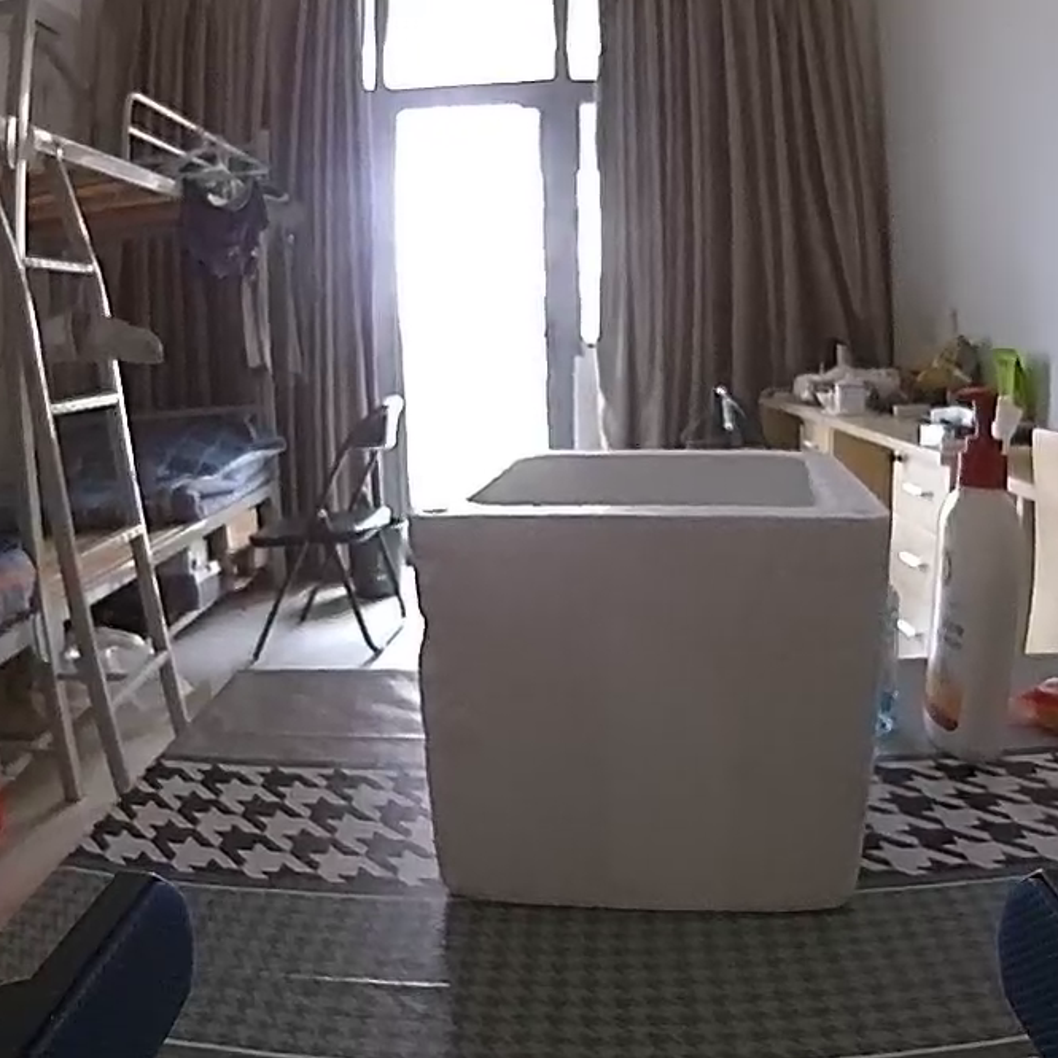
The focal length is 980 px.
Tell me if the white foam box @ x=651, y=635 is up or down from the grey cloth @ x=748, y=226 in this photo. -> Down.
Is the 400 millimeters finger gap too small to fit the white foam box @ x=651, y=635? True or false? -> False.
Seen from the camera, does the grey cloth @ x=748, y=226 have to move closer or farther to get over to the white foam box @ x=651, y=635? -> Closer.
